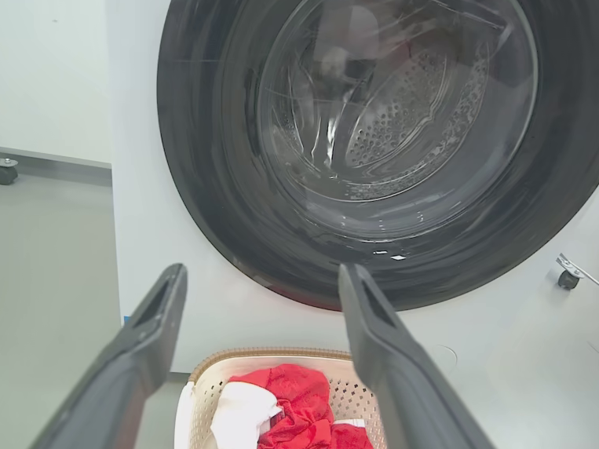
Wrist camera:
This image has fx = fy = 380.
1. distance camera the surface at (287, 244)
(in centimeters) Answer in a sentence.
The surface at (287, 244) appears at a camera distance of 48.2 cm.
2. Compute the depth of the surface at (483, 217) in camera coordinates. (in centimeters) Tell me briefly.
The surface at (483, 217) is at a depth of 51.5 cm.
3. How do the surface at (23, 104) and the surface at (525, 133) compare, which is closer to the camera? Answer in a sentence.
In the depth comparison of the surface at (23, 104) and the surface at (525, 133), the closer one is the surface at (525, 133).
